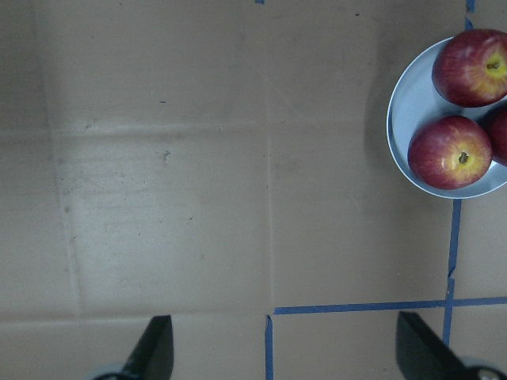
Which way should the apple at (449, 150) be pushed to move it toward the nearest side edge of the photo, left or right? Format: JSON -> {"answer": "right"}
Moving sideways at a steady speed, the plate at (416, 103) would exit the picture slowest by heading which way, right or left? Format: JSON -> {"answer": "left"}
